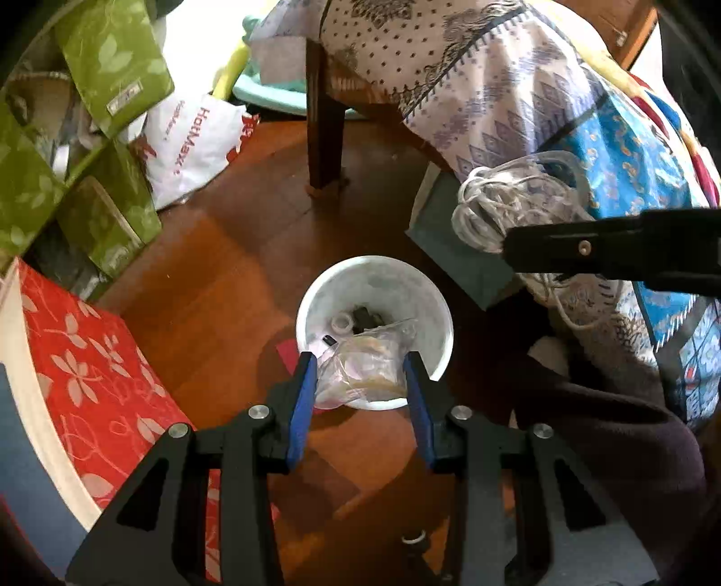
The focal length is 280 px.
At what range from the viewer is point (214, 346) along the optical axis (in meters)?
0.461

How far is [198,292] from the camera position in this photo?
491 millimetres

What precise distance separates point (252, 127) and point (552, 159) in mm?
734

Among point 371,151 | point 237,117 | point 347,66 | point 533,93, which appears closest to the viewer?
point 533,93

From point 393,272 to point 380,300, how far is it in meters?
0.092

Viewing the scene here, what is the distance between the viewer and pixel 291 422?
2.87 inches

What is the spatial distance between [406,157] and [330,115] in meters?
0.331

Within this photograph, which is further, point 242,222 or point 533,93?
point 242,222

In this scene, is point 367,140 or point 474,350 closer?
point 474,350

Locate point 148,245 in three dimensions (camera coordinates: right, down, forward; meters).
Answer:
(-0.508, -0.108, 0.508)

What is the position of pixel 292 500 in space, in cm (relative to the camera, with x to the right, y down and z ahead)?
(-12.5, 37.5, 38.1)

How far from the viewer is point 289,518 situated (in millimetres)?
367

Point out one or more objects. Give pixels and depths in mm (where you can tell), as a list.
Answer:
- red floral box [90, 361]
- cable [505, 203]
- clear plastic bag [361, 374]
- white HotMax bag [194, 135]: 470 mm
- bed leg [325, 113]: 396 mm
- white bin [374, 262]: 339 mm

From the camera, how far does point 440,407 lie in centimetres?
7.9

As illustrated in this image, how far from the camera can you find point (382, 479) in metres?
0.413

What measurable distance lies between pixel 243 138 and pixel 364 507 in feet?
2.922

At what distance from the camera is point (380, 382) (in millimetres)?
110

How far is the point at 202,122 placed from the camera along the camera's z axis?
462 millimetres
